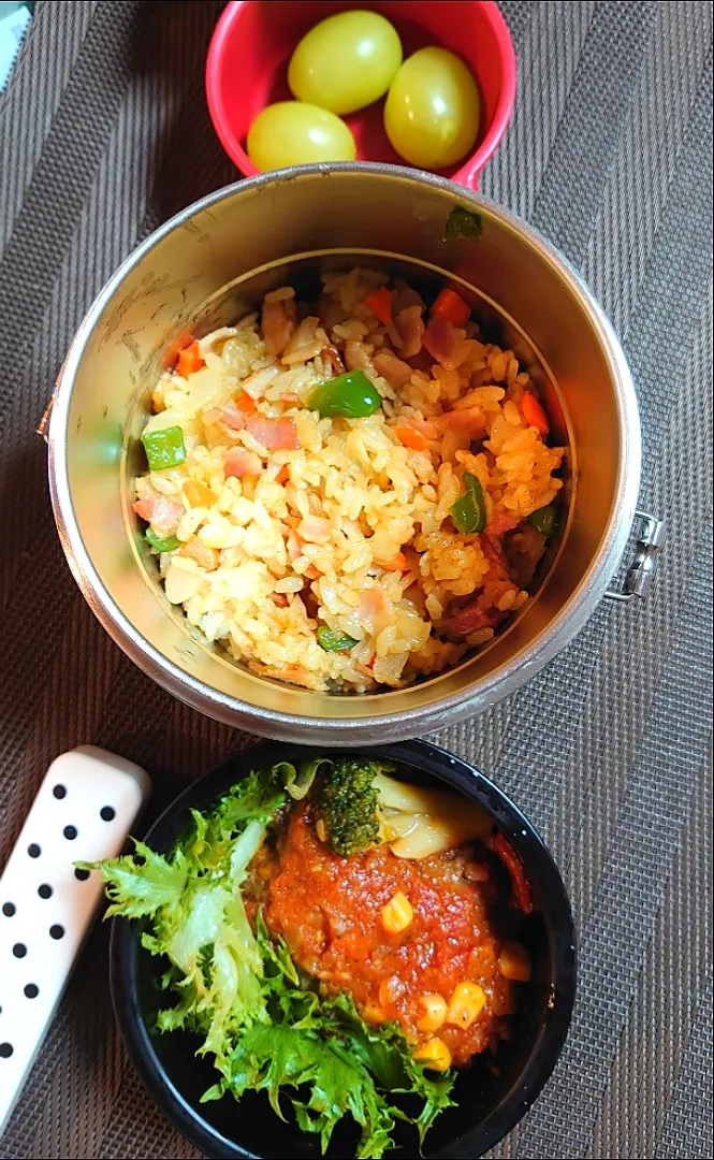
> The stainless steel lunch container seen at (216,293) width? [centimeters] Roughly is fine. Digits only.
13
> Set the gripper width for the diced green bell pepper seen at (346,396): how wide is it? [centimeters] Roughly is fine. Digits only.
1
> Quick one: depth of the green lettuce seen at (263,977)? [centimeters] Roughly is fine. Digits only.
35
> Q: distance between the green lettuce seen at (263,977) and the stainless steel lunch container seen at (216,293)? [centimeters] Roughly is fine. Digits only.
17
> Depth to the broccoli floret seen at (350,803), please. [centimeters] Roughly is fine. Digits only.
34
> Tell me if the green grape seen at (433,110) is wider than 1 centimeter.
Yep.
